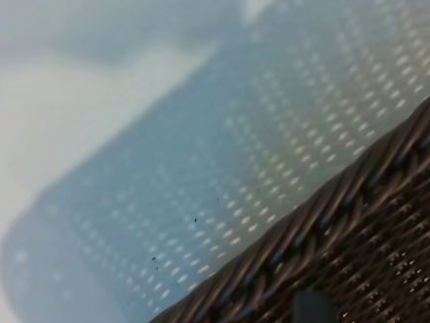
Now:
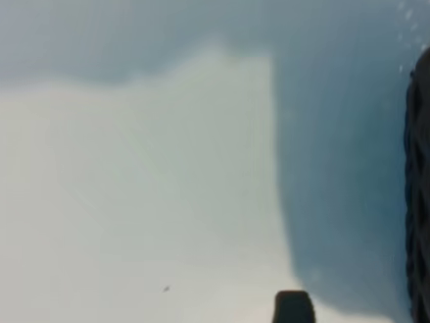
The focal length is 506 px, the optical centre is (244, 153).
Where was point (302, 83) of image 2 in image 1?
[262, 29]
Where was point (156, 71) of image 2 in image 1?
[156, 31]
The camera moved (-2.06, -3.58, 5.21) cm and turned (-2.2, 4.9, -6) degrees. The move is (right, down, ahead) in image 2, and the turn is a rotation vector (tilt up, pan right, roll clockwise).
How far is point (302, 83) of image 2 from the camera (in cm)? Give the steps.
Match in image 1: (262, 29)
Lens distortion: small
Without the rotation = (262, 29) rotated by (2.2, -4.9, 6) degrees = (233, 9)
Parallax in y = 9 - 83 = -74 px
Pixels from centre = 9 - 153 = -144 px
Depth = (focal length * move down - pixels from centre * move ahead) / parallax = (506 * (-3.58) - (-144) * 5.21) / (-74) = (-1811.48 - (-750.24)) / (-74) = -1061.24 / (-74) = 14.3 cm
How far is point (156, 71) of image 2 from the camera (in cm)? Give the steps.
Match in image 1: (156, 31)
Lens distortion: small
Without the rotation = (156, 31) rotated by (2.2, -4.9, 6) degrees = (124, -3)
Parallax in y = -3 - 71 = -74 px
Pixels from centre = -3 - 153 = -156 px
Depth = (focal length * move down - pixels from centre * move ahead) / parallax = (506 * (-3.58) - (-156) * 5.21) / (-74) = (-1811.48 - (-812.76)) / (-74) = -998.72 / (-74) = 13.5 cm
